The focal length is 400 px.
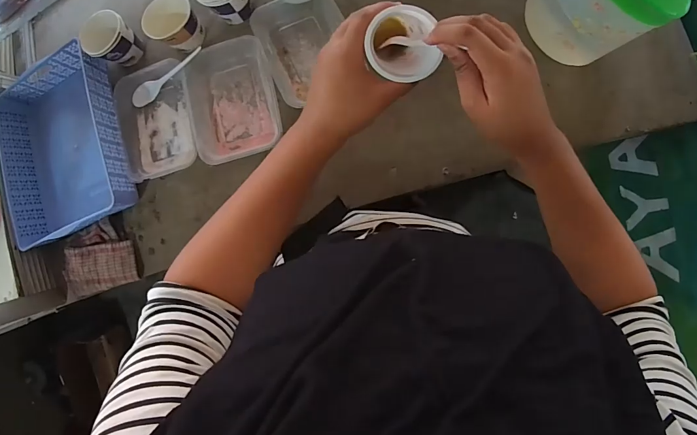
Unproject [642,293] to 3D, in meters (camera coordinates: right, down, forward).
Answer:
(0.282, 0.060, 0.304)

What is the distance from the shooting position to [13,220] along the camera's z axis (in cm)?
46.8

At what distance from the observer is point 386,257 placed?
24.0 centimetres

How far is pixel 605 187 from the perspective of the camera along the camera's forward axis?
43.49 inches

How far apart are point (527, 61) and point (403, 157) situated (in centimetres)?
29.7

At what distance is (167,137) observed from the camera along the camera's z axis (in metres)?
0.550

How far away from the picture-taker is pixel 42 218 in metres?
0.529

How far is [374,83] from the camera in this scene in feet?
1.147

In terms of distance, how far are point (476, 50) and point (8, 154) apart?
2.228 ft

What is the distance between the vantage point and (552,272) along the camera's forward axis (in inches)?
9.08

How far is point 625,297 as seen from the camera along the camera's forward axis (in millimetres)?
305

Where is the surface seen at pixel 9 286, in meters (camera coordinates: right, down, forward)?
(-0.522, 0.089, 0.451)

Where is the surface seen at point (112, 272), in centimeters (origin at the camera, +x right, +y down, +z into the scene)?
(-35.6, 7.5, 53.1)

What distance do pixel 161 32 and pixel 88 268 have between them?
37.4 cm

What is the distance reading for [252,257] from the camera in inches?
14.36

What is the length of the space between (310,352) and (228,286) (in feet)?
0.605
